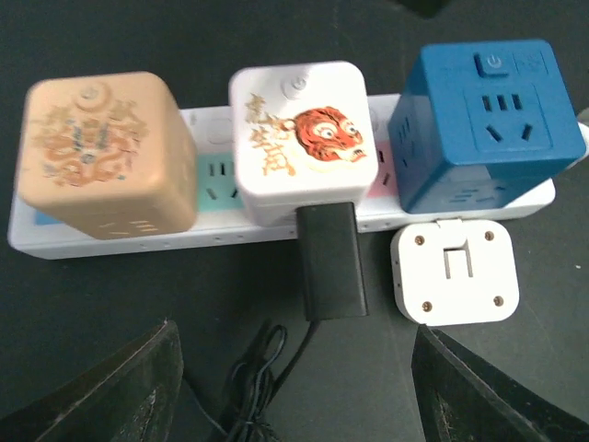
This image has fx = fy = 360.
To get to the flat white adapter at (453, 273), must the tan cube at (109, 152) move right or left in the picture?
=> right
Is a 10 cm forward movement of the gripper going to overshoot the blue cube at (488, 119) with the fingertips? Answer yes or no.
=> Yes
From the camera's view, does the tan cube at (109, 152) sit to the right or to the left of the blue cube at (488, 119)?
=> left
